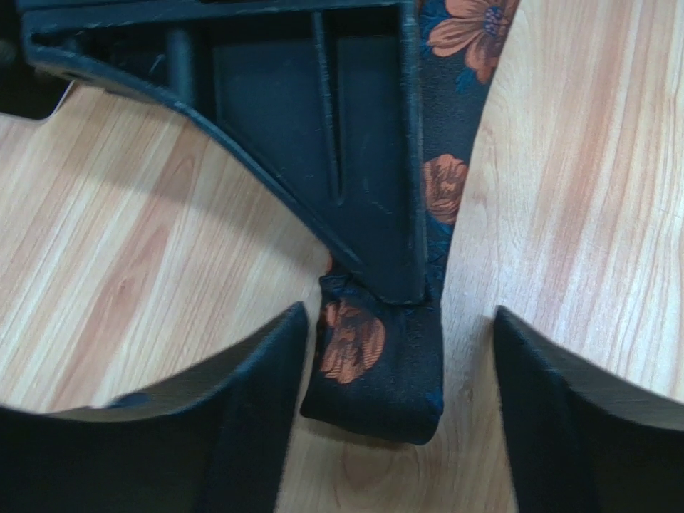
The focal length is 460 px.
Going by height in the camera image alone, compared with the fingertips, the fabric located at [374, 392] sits lower.
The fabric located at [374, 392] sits 0.031 metres from the gripper's fingertips.
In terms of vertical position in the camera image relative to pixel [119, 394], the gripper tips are further up.
